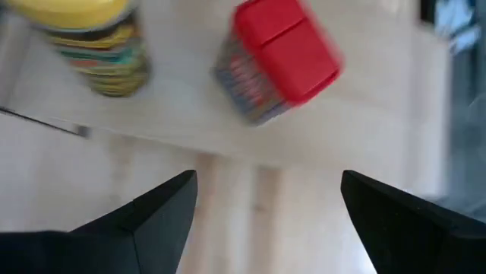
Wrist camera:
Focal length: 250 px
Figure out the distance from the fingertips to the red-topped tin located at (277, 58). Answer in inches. roughly 2.6 in
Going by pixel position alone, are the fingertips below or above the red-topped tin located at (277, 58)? below
